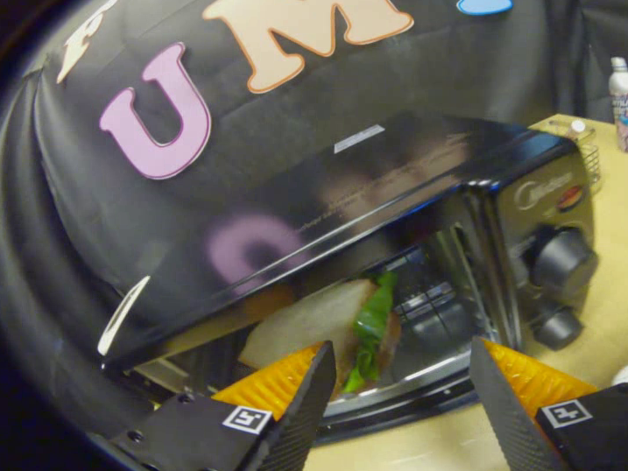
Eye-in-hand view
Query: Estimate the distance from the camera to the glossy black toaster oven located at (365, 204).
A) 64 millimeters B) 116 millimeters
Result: B) 116 millimeters
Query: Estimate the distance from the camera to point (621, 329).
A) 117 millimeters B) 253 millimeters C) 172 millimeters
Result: A) 117 millimeters
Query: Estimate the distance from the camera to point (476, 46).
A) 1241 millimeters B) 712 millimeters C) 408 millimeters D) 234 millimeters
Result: C) 408 millimeters
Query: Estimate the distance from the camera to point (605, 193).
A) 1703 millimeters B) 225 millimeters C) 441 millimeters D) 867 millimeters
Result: B) 225 millimeters
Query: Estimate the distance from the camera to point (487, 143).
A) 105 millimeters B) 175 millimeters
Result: A) 105 millimeters
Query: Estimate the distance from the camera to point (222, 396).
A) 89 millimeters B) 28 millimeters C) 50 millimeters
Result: A) 89 millimeters
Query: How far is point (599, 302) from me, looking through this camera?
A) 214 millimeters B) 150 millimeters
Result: B) 150 millimeters
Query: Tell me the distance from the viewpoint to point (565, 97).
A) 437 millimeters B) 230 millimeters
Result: A) 437 millimeters
